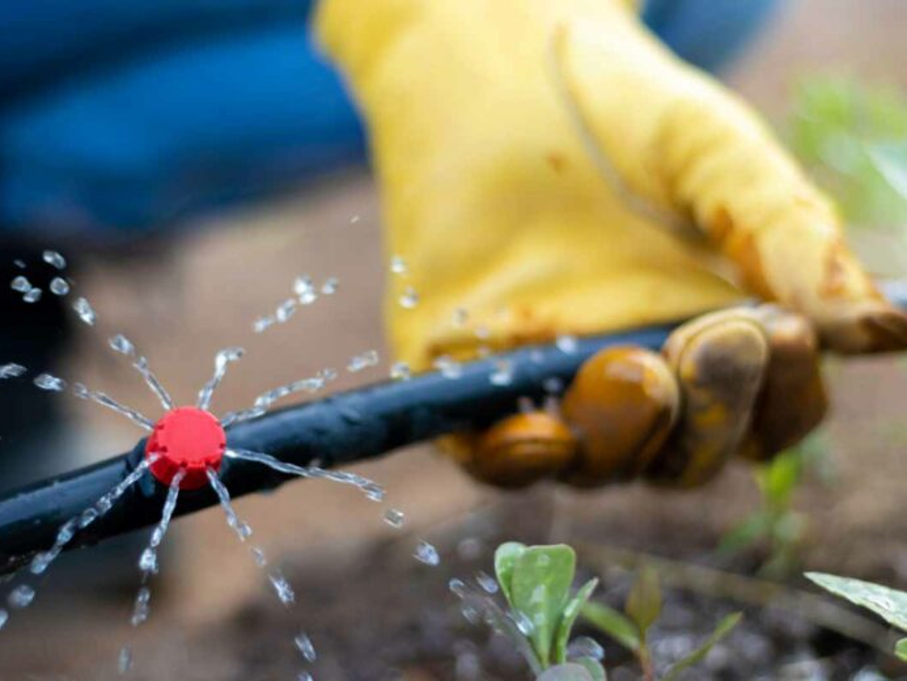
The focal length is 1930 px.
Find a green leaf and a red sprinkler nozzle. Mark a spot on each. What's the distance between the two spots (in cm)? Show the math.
Green leaf: at (542, 592), depth ≈ 33.4 cm
Red sprinkler nozzle: at (186, 447), depth ≈ 34.5 cm
Gap in the image plane ≈ 6.7 cm
Depth gap = 34.5 − 33.4 = 1.1 cm
Total distance = √(gap in the image plane² + depth gap²) = √(6.7² + 1.1²) = 6.8 cm
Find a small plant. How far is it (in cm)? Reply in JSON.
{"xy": [780, 507], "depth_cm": 51.6}
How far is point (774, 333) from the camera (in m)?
0.42
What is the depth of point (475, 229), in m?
0.48
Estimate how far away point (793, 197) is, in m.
0.44
